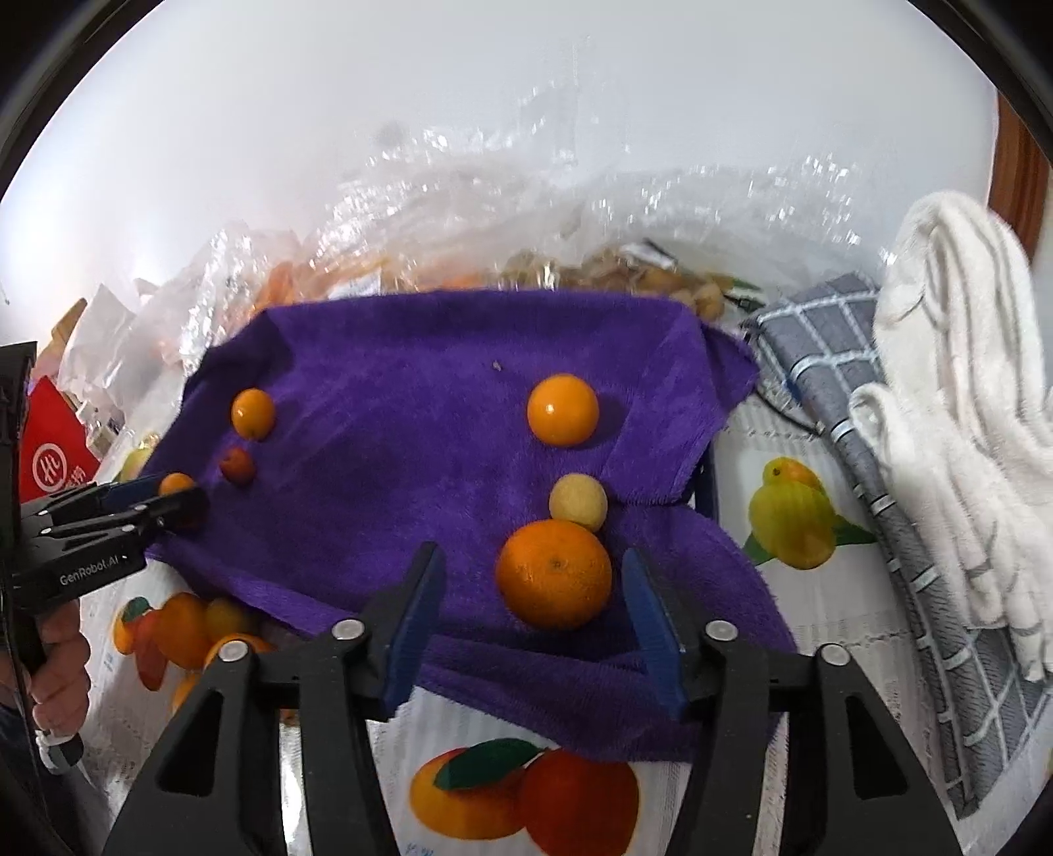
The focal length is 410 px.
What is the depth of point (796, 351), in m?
0.19
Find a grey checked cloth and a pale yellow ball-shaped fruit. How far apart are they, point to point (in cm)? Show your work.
Grey checked cloth: at (869, 465), depth ≈ 14.3 cm
Pale yellow ball-shaped fruit: at (578, 502), depth ≈ 15.4 cm
Offset across the image ≈ 14.2 cm
Depth offset = 15.4 − 14.3 = 1.1 cm
Distance = √(offset across the image² + depth offset²) = √(14.2² + 1.1²) = 14.2 cm
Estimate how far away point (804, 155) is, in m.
0.17
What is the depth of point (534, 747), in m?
0.12
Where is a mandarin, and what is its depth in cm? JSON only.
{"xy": [555, 573], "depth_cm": 12.9}
